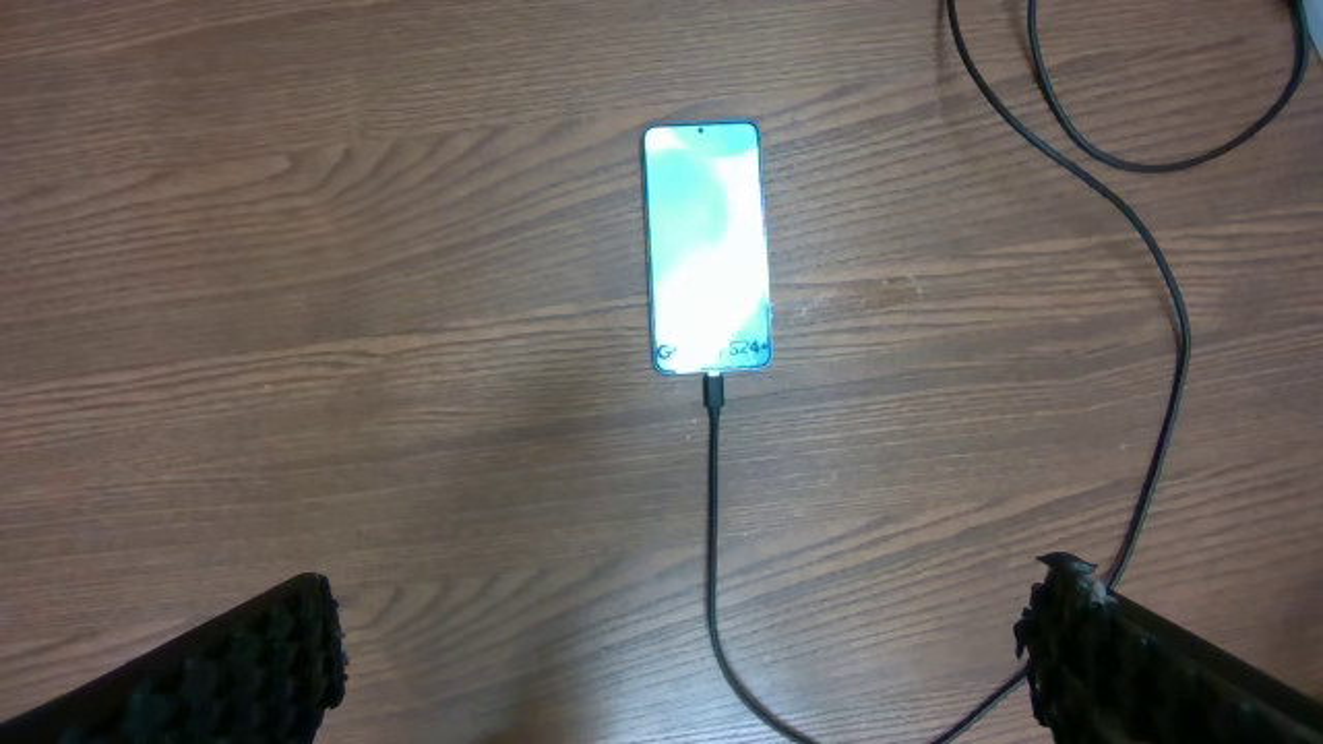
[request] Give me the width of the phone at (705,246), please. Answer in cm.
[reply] That'd be about 7.5 centimeters.
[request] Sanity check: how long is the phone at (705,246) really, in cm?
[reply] around 15.6 centimeters
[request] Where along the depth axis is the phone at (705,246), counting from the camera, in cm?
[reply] I'd estimate 42.6 centimeters.
